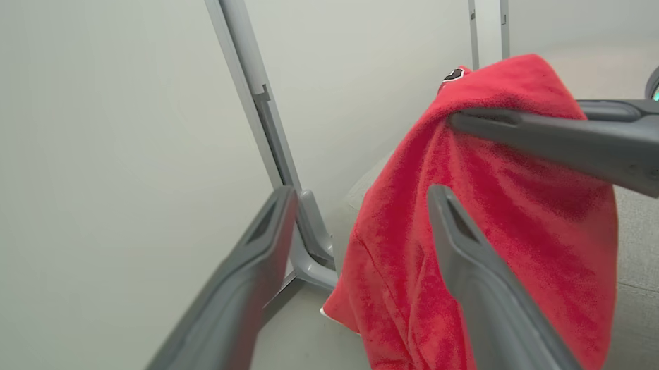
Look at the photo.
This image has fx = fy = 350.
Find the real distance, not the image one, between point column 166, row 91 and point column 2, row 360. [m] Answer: 0.426 metres
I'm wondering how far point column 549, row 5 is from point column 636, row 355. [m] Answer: 1.277 metres
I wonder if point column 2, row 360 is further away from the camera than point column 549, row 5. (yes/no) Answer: no
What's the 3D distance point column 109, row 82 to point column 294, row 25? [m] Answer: 0.372 metres
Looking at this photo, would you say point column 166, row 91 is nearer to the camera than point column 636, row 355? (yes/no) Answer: no
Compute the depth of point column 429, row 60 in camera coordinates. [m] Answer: 1.129 metres
